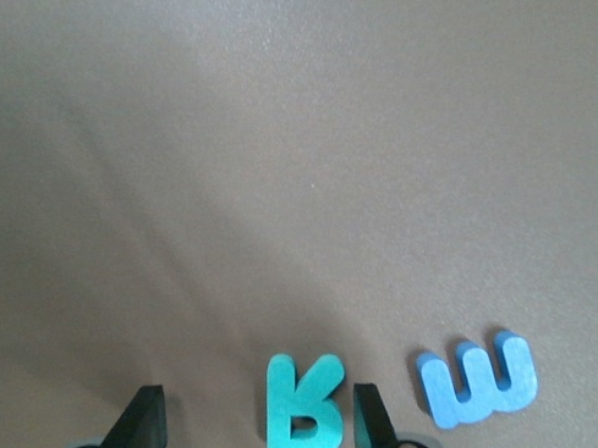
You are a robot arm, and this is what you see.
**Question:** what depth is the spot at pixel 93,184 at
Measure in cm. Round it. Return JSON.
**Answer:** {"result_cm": 16}

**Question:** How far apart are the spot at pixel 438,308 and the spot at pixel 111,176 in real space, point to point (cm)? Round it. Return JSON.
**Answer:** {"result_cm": 12}

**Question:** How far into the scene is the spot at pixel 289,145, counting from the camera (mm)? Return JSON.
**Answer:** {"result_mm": 164}

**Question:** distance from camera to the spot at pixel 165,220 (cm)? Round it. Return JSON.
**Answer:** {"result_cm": 16}

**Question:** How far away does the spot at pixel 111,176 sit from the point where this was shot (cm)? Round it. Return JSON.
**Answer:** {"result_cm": 16}

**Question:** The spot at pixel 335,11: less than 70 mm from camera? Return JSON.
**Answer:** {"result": false}

